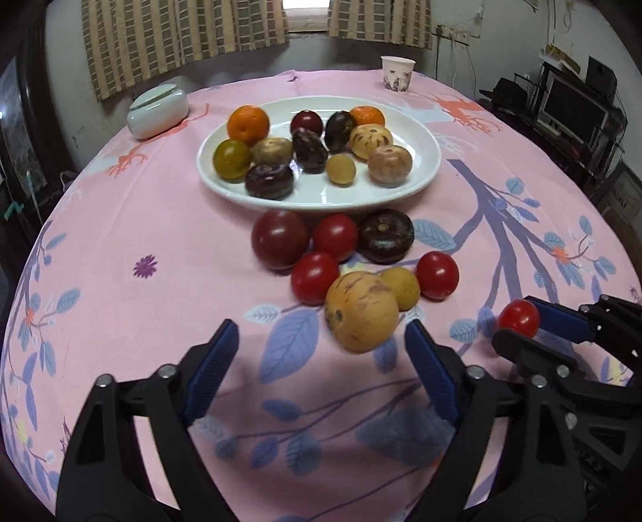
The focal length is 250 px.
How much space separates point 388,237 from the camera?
163mm

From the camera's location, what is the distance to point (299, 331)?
14.2 centimetres

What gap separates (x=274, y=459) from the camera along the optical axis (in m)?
0.093

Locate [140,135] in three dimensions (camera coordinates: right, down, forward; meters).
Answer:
(-0.355, -0.235, 0.344)

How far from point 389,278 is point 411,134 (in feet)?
0.686

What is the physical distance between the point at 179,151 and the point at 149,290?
0.760ft

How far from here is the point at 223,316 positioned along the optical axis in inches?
5.81

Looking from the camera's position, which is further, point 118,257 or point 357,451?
point 118,257

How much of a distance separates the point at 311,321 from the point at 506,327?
116 mm

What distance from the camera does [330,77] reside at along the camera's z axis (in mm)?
488

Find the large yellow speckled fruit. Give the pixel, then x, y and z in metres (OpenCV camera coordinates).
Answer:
[361,311], at (0.019, 0.026, 0.110)

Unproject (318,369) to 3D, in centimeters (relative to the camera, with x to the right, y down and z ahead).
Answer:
(-0.1, 6.4, 12.7)

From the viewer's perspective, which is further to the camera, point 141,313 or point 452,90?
point 452,90

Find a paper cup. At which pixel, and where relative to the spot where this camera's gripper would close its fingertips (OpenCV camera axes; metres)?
[396, 73], offset (0.154, -0.403, 0.253)

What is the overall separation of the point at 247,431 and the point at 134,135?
1.745 ft

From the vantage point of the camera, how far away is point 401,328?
14.0 centimetres

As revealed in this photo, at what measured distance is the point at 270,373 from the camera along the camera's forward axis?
0.125 meters

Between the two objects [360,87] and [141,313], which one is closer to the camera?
[141,313]

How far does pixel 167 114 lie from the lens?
34.4 centimetres

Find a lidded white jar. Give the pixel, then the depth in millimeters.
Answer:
(159, 109), 327 millimeters
